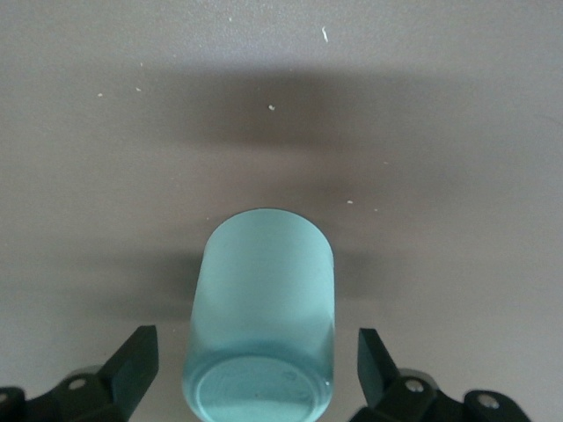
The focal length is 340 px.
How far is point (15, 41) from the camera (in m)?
0.146
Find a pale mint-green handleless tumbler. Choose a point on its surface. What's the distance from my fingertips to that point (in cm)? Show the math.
Where the fingertips would meet: at (261, 336), depth ≈ 16.4 cm
Pale mint-green handleless tumbler: at (260, 345), depth ≈ 11.2 cm
Ahead = object depth − fingertip depth = 11.2 − 16.4 = -5.2 cm
Right of the fingertips ≈ 0.3 cm
Down from the fingertips ≈ -1.6 cm
Total distance = √(ahead² + right² + down²) = √((-5.2)² + 0.3² + (-1.6)²) = 5.4 cm
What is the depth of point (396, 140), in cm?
16.4
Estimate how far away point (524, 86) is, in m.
0.153
